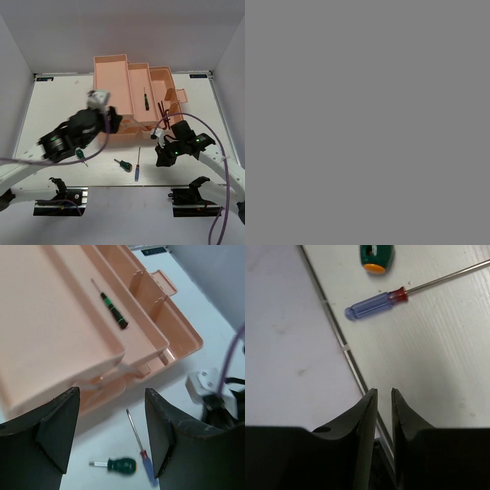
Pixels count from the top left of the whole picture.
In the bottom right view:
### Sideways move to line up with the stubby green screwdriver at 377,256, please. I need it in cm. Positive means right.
-1

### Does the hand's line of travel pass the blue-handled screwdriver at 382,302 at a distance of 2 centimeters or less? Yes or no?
Yes

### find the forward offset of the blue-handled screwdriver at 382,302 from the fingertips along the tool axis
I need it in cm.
11

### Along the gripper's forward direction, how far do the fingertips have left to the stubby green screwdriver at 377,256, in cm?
12

